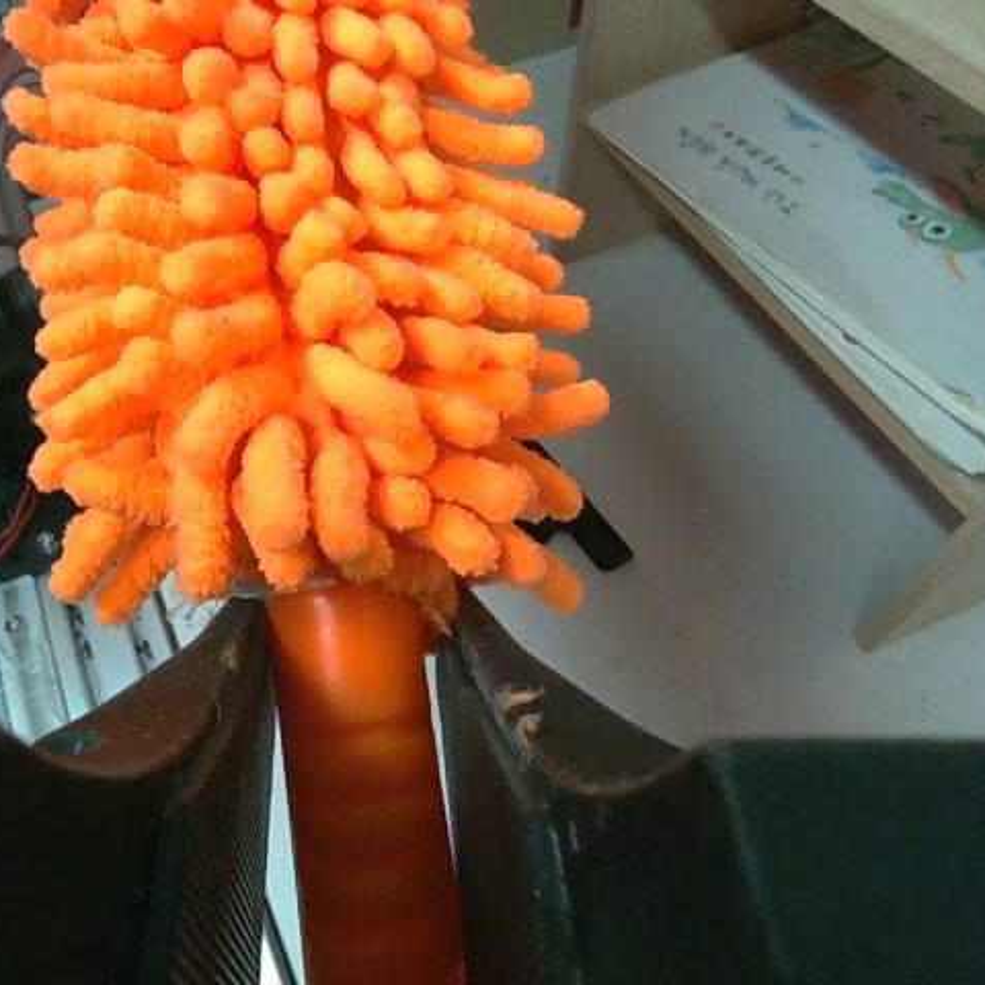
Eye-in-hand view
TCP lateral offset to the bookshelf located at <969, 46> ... Right: 19.4 centimetres
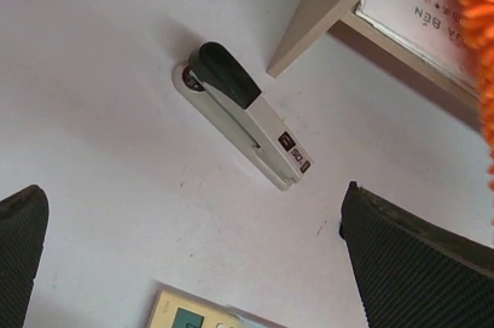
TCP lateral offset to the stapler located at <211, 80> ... Right: 1.3 centimetres
